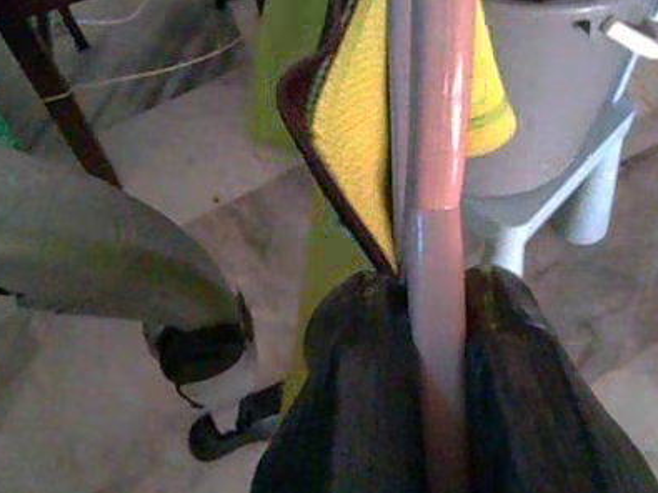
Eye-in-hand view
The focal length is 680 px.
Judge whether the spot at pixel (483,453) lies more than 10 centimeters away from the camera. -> No
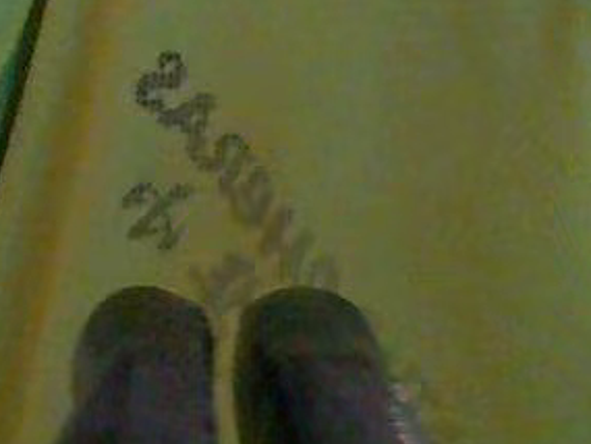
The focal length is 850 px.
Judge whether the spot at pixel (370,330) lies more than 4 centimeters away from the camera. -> Yes
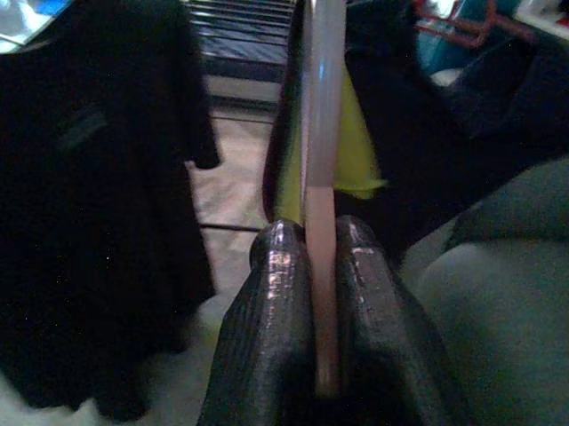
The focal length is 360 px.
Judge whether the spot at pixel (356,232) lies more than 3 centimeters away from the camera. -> Yes
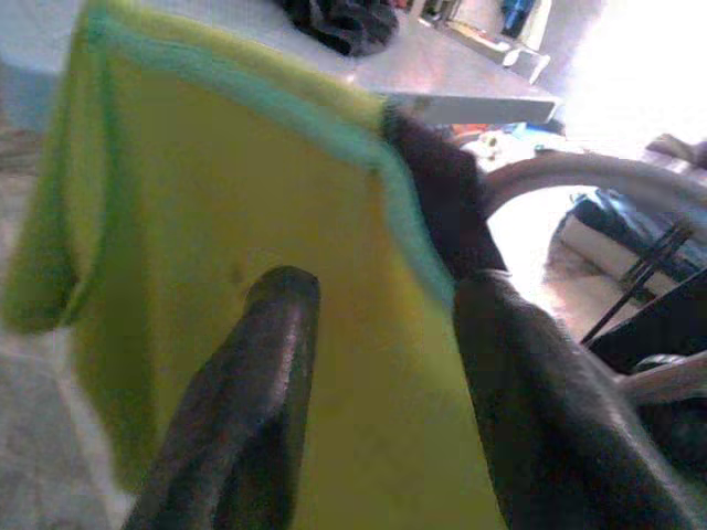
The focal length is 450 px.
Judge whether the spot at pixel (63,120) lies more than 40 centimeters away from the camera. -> No
